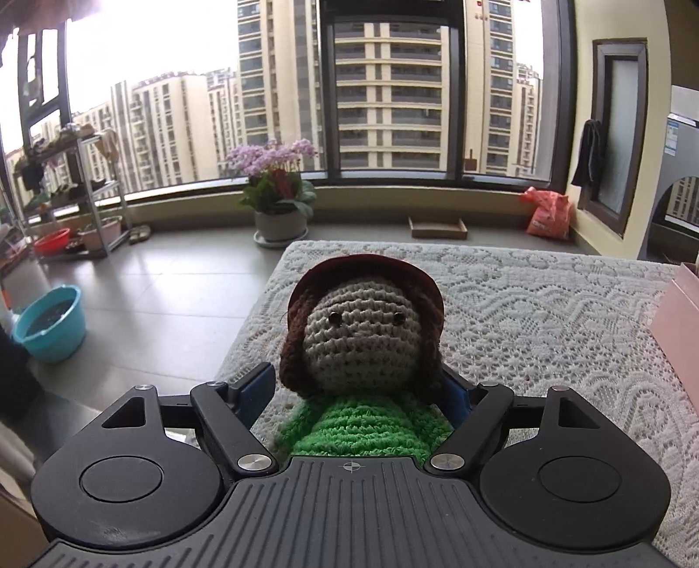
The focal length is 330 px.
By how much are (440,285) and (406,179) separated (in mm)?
1571

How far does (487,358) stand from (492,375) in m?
0.015

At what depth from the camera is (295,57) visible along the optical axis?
55.57 inches

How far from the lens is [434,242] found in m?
1.545

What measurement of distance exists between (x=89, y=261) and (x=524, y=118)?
2794 mm

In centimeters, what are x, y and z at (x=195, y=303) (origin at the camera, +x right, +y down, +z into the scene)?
(-63.0, 6.6, 122.0)

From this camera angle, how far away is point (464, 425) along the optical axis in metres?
0.071

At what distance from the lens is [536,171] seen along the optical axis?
1.648 m

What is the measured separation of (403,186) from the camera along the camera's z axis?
1673 mm

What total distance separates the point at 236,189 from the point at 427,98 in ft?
3.809

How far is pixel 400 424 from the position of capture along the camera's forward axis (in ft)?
0.358

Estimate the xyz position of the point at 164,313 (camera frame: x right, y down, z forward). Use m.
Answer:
(-0.751, 0.106, 1.167)

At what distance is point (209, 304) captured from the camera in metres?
1.209

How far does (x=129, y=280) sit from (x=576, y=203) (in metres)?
2.432

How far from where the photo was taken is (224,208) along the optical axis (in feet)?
5.752

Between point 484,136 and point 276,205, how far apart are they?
1185 mm

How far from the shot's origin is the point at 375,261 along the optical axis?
139mm

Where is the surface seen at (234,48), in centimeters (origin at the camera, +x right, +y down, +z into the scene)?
(-64.7, -132.3, 138.0)

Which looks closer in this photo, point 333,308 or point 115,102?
point 333,308

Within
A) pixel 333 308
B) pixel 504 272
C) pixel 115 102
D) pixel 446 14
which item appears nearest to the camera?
pixel 333 308

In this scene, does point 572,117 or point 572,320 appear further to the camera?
point 572,117

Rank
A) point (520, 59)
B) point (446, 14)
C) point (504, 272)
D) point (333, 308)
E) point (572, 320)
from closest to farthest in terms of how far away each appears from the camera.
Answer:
point (333, 308) → point (572, 320) → point (504, 272) → point (446, 14) → point (520, 59)

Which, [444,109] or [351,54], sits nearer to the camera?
[351,54]
